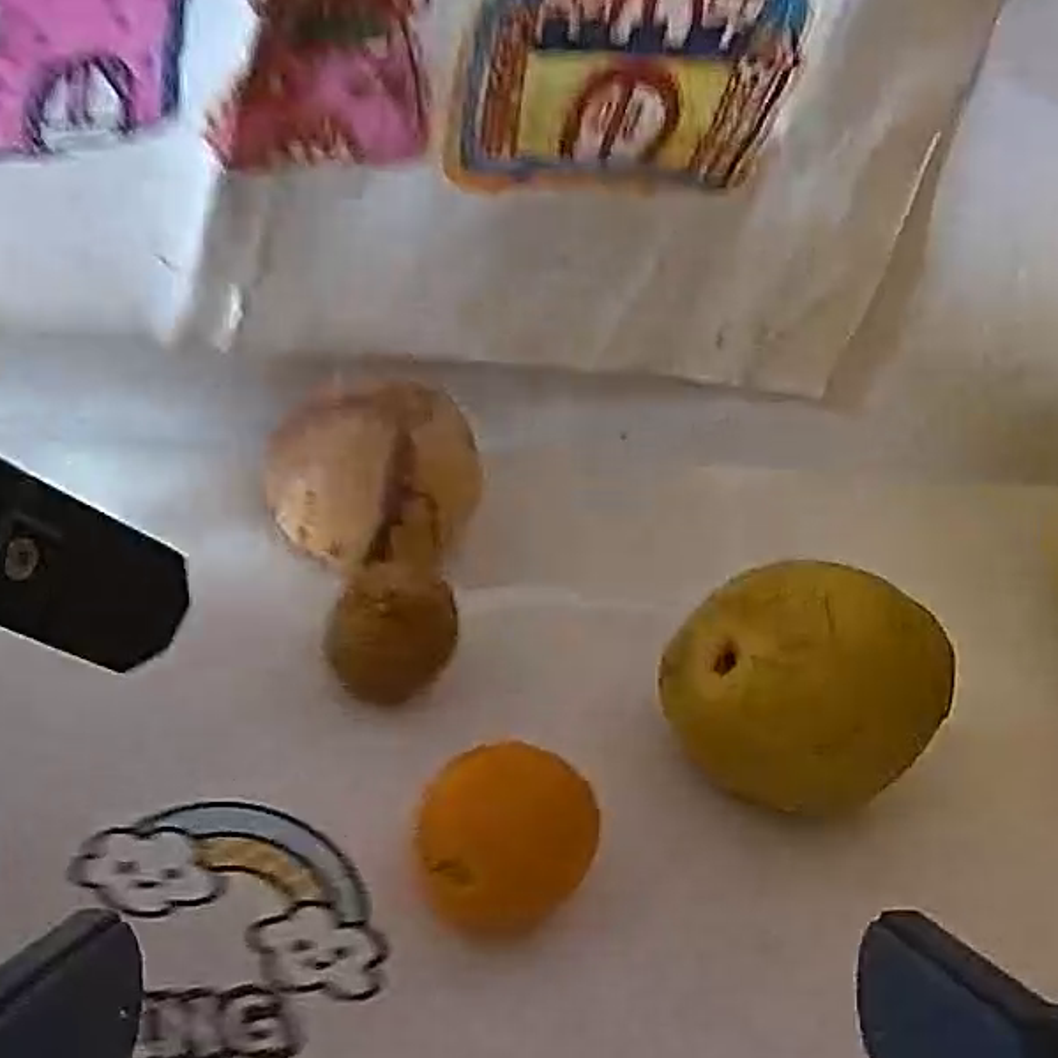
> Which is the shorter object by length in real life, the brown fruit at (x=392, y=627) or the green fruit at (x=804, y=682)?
the brown fruit
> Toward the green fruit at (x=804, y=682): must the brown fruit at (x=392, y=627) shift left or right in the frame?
right
